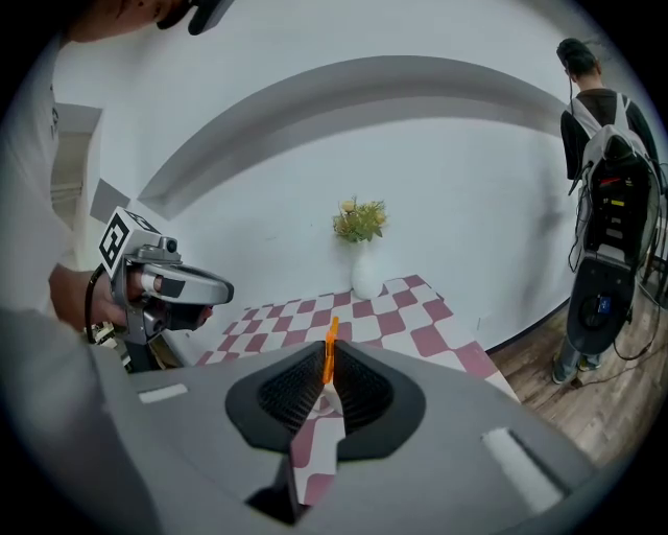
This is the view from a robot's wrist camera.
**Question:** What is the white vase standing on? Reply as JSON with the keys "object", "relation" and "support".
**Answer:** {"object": "white vase", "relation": "on", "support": "checkered tablecloth"}

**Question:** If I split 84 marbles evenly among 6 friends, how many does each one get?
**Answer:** Each friend gets 14 marbles.

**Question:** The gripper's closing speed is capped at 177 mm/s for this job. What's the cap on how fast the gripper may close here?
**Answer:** The closing speed is capped at 177 mm/s.

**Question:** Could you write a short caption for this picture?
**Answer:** A gripper reaches over a checkered tablecloth with a vase of flowers, while a person wearing a backpack stands to the right.

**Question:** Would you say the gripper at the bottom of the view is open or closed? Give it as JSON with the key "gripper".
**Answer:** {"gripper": "closed"}

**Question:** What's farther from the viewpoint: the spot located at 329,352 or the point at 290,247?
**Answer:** The point at 290,247.

